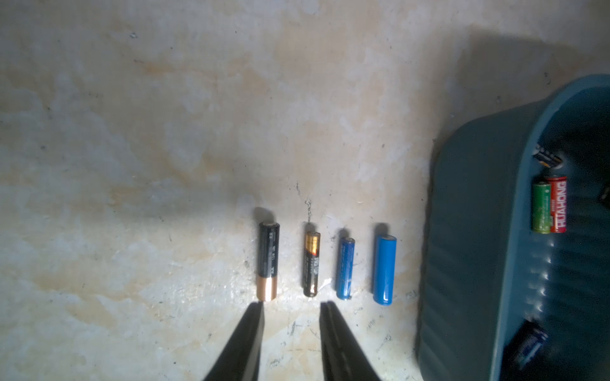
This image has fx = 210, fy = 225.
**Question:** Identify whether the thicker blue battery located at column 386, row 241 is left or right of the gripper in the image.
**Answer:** right

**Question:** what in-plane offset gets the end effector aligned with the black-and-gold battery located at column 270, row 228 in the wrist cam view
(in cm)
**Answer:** 1.8 left, 0.7 up

